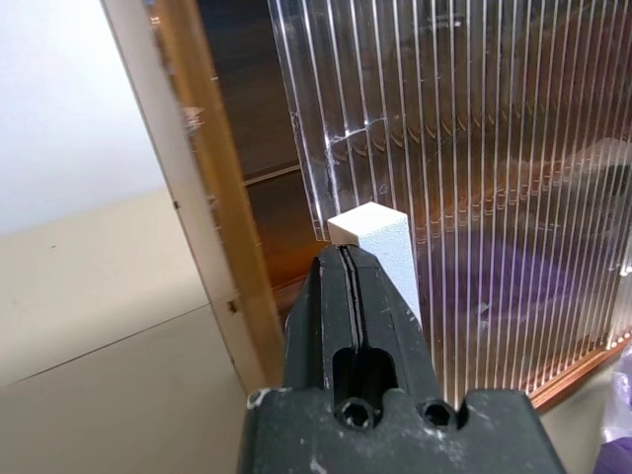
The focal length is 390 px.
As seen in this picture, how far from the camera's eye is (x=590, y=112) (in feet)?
0.516

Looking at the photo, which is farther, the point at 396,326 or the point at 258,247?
the point at 258,247

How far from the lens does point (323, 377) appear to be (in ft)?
0.215

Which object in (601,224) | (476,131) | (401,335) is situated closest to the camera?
(401,335)

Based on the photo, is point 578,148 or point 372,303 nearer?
point 372,303

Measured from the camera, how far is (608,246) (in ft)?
0.647

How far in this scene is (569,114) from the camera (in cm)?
15.4

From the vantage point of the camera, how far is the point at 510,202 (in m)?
0.157

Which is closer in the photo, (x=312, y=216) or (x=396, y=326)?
(x=396, y=326)

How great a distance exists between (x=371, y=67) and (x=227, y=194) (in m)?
0.058

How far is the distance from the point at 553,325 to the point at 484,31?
15.8 centimetres

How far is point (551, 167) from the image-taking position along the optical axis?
16.0cm

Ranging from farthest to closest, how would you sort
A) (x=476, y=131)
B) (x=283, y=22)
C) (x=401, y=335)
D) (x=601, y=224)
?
(x=601, y=224)
(x=476, y=131)
(x=283, y=22)
(x=401, y=335)

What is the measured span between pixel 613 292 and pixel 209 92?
0.797ft

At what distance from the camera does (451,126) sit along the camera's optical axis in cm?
13.5

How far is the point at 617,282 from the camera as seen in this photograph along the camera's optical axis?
0.717 feet

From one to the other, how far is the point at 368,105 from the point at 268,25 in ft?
0.132

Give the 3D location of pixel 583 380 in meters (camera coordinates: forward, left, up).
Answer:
(0.219, -0.152, -0.081)

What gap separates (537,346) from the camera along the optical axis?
205 millimetres

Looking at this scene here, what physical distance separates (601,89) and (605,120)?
0.014 m

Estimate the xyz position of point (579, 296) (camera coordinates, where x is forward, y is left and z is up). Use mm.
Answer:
(207, -142, -31)

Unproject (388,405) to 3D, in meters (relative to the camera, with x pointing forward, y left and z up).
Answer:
(0.061, -0.011, -0.026)

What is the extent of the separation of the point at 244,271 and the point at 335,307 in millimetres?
43
